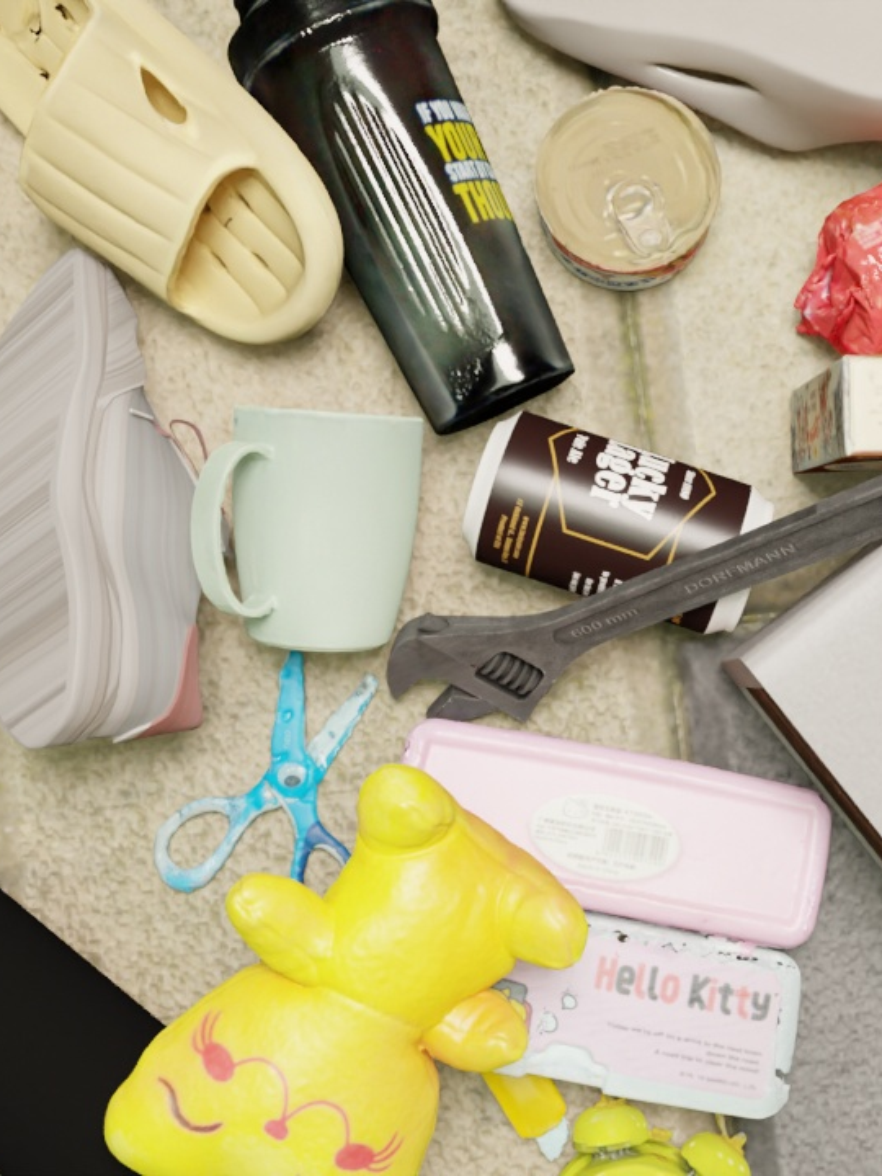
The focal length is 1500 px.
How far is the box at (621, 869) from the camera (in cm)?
67.3
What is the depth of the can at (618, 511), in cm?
67.7
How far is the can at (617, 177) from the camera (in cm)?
70.0
